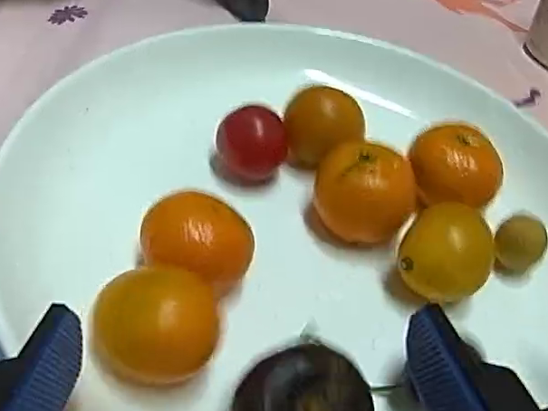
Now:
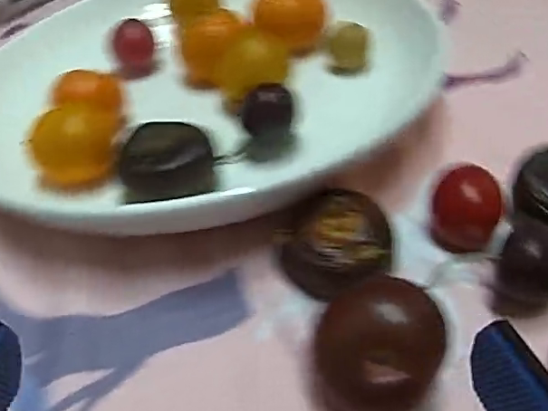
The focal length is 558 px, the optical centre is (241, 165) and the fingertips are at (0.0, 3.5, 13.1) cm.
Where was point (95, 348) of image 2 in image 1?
out of view
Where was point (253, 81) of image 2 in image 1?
[431, 295]
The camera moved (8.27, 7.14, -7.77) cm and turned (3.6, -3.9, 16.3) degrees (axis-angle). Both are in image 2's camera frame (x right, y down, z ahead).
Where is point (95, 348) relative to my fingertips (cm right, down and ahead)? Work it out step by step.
In image 1: out of view, so can't triangulate
Depth ≈ 18.1 cm
Right of the camera ≈ -5.0 cm
Down from the camera ≈ 6.4 cm
Offset = (right, down, depth) − fingertips = (-5.0, 6.4, 18.1) − (0.0, 3.5, 13.1) = (-5.0, 2.9, 5.0) cm
Between the fingers? no
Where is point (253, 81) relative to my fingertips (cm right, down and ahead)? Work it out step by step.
In image 1: (431, 295)
Lens distortion: large, but it mostly cancels out here
Without the rotation = (431, 295) rotated by (-3.6, 3.9, -16.3) degrees = (513, 269)
Disparity in x = 513 − 253 = 260 px
Pixels from centre = 513 − 241 = 272 px
Depth = (focal length × move right − pixels from centre × move ahead) ÷ disparity = (558 × 8.27 − 272 × (-7.77)) ÷ 260 = (4614.66 − (-2113.44)) ÷ 260 = 6728.1 ÷ 260 = 25.9 cm
Right of the camera = (x − centre x) × depth ÷ focal length = (253 − 241) × 25.9 ÷ 558 = 0.6 cm
Down from the camera = (y − centre y) × depth ÷ focal length = (81 − 165) × 25.9 ÷ 558 = -3.9 cm
Offset = (right, down, depth) − fingertips = (0.6, -3.9, 25.9) − (0.0, 3.5, 13.1) = (0.6, -7.4, 12.8) cm
Between the fingers? no
